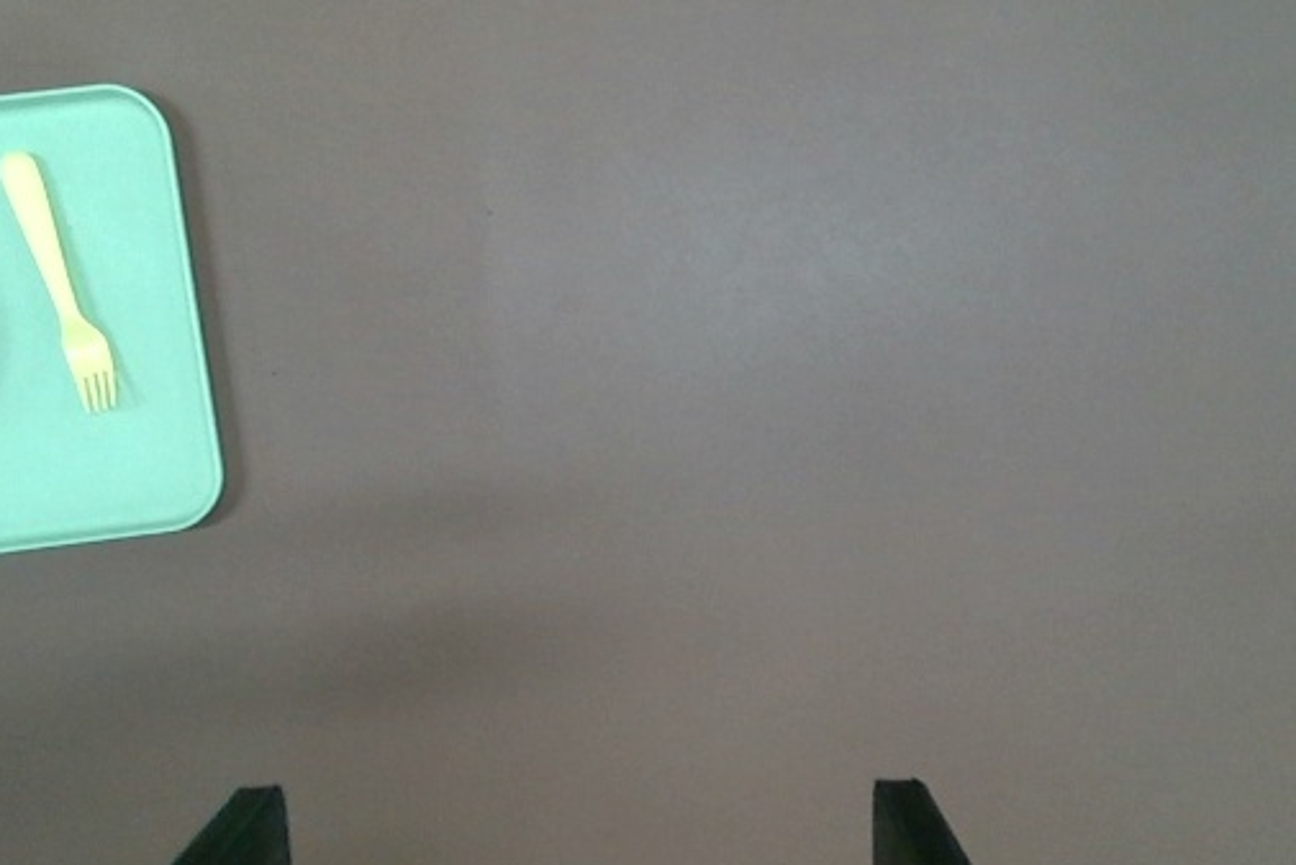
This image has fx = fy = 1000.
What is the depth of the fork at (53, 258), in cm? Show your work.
Physical size ≈ 16.0 cm
Edges: (14, 151), (108, 409)
Size in pixels = √((108 − 14)² + (409 − 151)²) = 275 px
Distance = focal length × physical size / size in pixels = 1000 × 16.0 / 275 = 58.2 cm
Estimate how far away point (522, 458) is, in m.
0.61
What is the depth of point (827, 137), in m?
0.60
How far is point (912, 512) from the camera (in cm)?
62.5
